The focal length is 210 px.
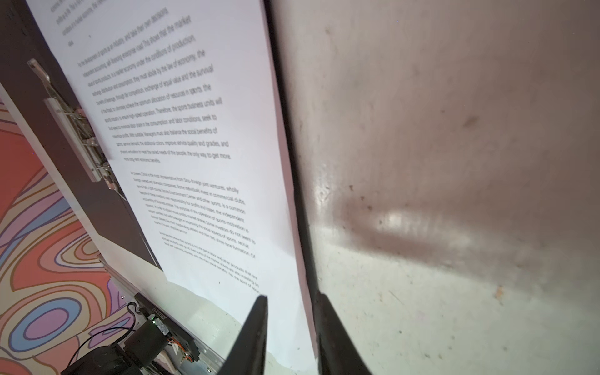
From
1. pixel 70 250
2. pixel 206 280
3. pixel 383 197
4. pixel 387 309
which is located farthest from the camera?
pixel 70 250

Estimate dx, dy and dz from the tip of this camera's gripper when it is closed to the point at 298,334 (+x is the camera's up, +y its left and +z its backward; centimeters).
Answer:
(-5.2, -0.8, -6.1)

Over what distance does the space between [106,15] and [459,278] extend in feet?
0.703

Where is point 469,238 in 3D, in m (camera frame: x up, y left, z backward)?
(-0.017, -0.064, -0.075)

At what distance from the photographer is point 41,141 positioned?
1.120 ft

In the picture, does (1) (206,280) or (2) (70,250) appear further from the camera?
(2) (70,250)

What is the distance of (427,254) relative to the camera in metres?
0.085

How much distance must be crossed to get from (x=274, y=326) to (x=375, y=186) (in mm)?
142

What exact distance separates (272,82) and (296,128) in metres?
0.019

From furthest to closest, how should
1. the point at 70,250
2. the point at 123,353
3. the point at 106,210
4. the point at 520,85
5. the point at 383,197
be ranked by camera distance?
1. the point at 70,250
2. the point at 123,353
3. the point at 106,210
4. the point at 383,197
5. the point at 520,85

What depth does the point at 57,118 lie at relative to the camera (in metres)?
0.171

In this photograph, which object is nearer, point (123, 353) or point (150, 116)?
point (150, 116)

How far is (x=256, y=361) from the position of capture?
6.4cm

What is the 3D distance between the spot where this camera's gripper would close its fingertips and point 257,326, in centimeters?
2.4

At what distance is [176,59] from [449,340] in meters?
0.181

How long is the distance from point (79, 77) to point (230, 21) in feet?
0.552

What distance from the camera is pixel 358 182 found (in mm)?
87

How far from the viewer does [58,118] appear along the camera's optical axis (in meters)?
0.171

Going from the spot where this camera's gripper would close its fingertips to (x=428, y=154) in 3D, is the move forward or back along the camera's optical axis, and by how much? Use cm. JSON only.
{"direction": "back", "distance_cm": 2.4}

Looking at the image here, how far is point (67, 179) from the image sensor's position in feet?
1.186

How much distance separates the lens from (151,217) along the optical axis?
0.690 ft

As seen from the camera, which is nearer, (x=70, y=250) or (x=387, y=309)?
(x=387, y=309)

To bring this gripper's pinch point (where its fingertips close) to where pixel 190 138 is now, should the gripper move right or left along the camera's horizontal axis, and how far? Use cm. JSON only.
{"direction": "left", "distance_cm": 5.7}

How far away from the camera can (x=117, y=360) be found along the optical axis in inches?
14.04

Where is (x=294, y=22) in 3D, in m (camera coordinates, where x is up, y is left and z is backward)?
(0.053, -0.002, -0.072)

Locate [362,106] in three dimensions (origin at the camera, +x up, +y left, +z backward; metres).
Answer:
(0.026, -0.026, -0.074)
